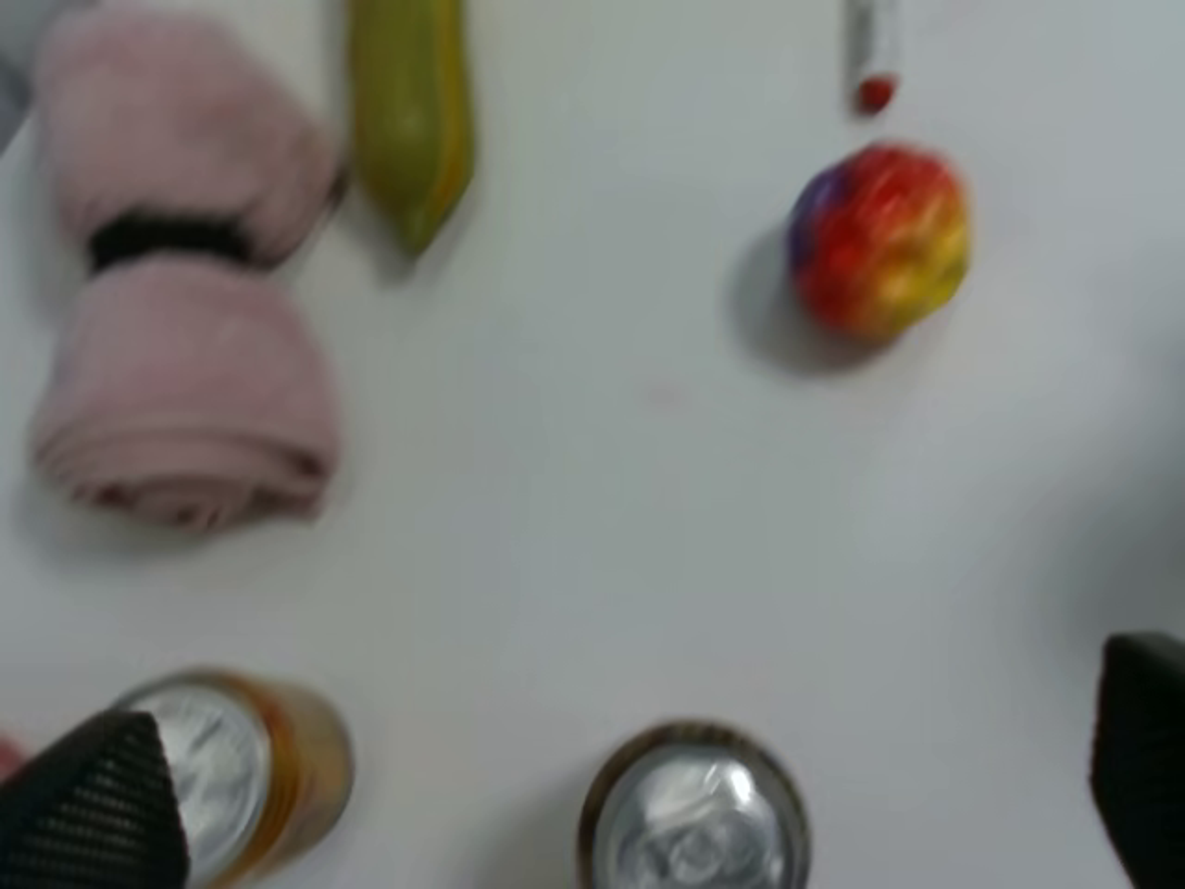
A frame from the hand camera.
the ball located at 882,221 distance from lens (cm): 39.4
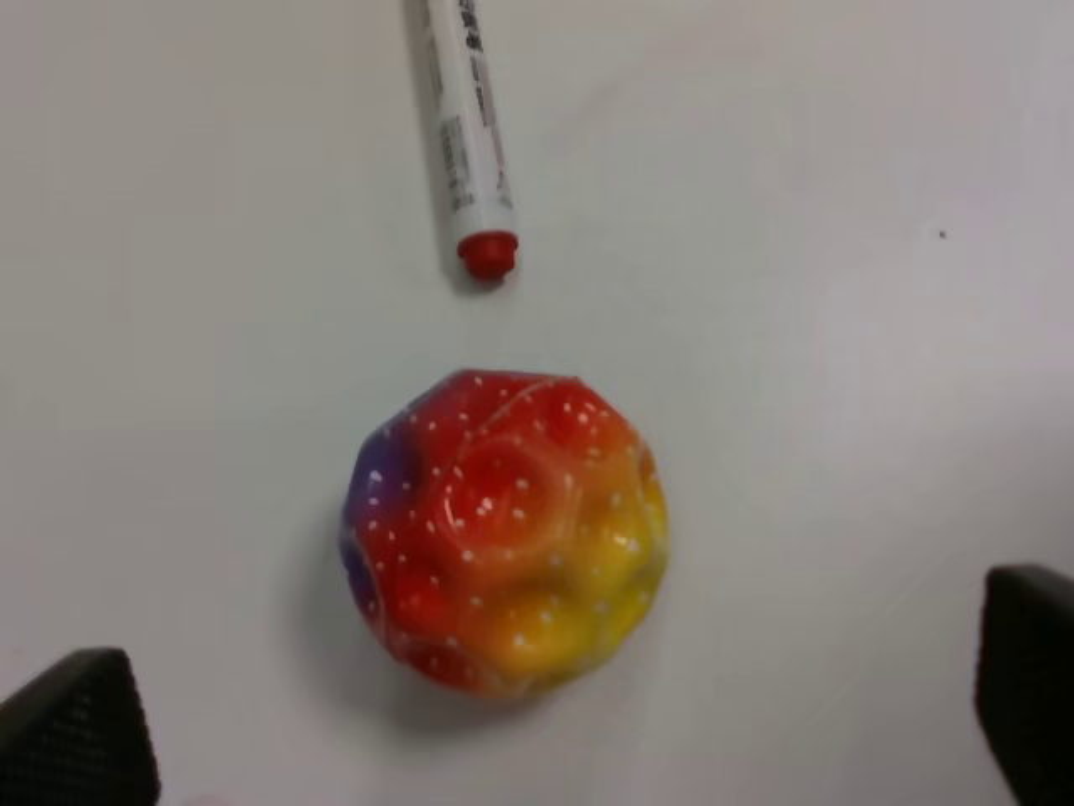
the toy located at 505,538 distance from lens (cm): 17.5
